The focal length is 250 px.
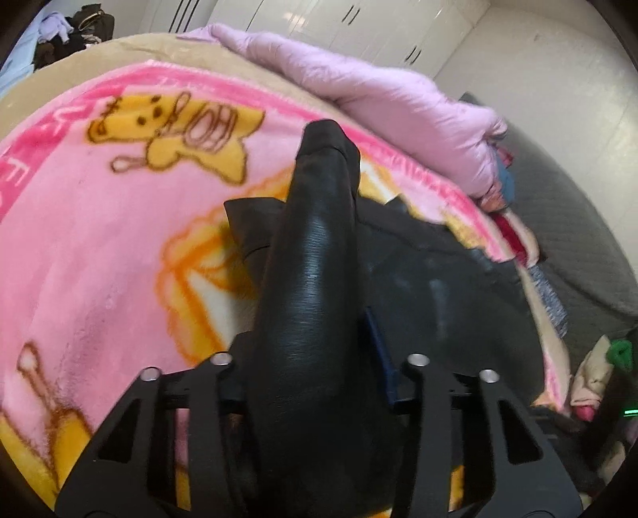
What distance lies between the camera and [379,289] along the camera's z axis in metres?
0.154

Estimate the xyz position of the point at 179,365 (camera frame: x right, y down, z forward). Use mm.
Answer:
(-73, 58, 104)

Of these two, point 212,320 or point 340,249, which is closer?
point 340,249

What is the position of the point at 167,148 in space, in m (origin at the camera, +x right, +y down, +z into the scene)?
(-0.151, -0.106, 0.195)

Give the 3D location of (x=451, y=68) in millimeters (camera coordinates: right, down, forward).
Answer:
(1450, -2038, 1820)

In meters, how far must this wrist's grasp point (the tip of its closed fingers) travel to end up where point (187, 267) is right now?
0.089

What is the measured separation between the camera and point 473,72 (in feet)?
5.169

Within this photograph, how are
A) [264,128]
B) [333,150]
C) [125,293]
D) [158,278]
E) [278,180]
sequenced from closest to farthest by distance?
[125,293]
[158,278]
[333,150]
[278,180]
[264,128]

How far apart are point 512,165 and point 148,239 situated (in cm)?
178.8

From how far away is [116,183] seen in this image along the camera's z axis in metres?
0.139

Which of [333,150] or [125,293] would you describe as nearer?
[125,293]

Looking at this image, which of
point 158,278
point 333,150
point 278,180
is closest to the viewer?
point 158,278

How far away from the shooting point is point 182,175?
0.186 meters

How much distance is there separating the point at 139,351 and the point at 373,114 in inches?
31.87

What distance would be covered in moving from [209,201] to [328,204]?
0.118m

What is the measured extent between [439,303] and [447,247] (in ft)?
0.283

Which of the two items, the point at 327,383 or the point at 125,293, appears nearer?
the point at 327,383

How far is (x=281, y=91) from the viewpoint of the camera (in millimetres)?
567

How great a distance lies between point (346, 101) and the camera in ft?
2.316

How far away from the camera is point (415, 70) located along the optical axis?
1.958 metres

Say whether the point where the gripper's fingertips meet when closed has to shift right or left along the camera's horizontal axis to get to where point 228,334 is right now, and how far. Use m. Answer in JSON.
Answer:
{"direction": "left", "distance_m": 0.053}

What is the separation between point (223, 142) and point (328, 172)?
0.582ft

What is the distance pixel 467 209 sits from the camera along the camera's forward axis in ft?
2.075

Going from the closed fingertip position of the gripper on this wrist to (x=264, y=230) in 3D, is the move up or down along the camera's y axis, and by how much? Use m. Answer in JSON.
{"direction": "up", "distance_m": 0.049}

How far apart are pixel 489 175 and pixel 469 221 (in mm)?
473

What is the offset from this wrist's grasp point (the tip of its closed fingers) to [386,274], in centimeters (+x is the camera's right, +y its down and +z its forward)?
(4.8, -2.0, 3.7)

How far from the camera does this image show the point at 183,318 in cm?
12.2
